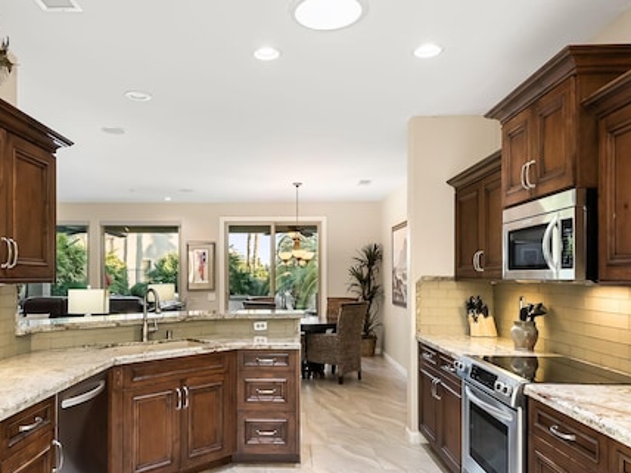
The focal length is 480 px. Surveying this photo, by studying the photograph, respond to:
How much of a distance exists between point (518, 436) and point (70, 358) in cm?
243

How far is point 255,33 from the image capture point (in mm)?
2694

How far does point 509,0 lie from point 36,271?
108 inches

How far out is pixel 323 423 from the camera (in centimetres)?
446

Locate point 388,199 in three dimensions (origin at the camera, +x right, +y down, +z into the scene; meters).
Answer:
(1.17, -0.59, 8.10)

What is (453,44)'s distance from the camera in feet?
9.63

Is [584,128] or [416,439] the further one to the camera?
[416,439]

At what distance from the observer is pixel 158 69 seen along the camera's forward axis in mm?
3118

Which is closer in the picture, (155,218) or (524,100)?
(524,100)

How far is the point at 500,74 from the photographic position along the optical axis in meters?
3.38

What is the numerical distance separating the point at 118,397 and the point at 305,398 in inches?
119

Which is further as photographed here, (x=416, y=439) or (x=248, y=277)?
(x=248, y=277)

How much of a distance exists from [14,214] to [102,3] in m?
1.12

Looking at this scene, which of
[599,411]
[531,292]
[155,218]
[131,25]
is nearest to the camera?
[599,411]

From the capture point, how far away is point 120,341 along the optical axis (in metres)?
3.36

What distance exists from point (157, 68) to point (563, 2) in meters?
2.29

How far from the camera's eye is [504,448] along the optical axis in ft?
7.83

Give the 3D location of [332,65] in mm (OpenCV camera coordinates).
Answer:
(95, -1070, 3126)

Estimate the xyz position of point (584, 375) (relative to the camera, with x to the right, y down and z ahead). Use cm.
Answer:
(132, 69, 247)

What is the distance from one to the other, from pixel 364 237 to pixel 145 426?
6257 millimetres

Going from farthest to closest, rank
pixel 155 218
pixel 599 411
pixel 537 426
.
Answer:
pixel 155 218
pixel 537 426
pixel 599 411

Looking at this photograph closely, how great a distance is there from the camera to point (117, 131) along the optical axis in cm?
440

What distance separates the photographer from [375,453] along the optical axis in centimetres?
375
